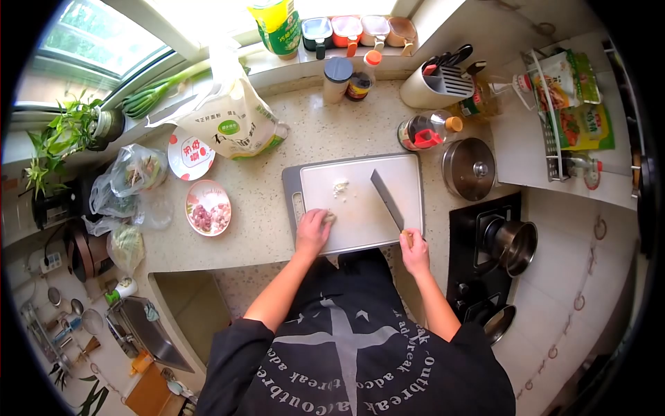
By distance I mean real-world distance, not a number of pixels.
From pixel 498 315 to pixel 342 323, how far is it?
881 mm

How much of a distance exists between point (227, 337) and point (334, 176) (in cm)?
50.0

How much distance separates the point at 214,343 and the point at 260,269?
125.4cm

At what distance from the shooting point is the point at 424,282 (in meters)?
0.473

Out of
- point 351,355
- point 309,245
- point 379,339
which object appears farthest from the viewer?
point 309,245

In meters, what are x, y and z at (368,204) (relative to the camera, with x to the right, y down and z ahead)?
(0.128, 0.004, 0.643)

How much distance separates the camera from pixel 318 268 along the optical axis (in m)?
0.703

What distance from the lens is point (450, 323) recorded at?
15.08 inches

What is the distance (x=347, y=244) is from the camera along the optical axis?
656 mm

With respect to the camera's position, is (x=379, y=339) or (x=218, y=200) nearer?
(x=379, y=339)

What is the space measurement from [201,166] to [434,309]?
781 millimetres

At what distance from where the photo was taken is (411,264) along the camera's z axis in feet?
1.665

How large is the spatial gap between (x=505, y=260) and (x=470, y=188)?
29.4 centimetres

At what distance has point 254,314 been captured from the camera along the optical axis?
0.376 metres

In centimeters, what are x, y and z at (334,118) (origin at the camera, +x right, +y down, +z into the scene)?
(2.3, -25.6, 61.4)

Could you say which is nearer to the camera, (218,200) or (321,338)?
(321,338)

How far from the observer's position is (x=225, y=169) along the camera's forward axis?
0.627 meters

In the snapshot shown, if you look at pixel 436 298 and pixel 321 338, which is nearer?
pixel 321 338

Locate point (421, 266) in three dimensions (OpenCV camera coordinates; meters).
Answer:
(0.245, 0.162, 0.496)

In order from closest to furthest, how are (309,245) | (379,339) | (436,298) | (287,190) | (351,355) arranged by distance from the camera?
(351,355) < (379,339) < (436,298) < (309,245) < (287,190)

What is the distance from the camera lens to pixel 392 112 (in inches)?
24.15

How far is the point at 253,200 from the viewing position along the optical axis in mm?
646

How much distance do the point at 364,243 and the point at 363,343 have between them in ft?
1.268
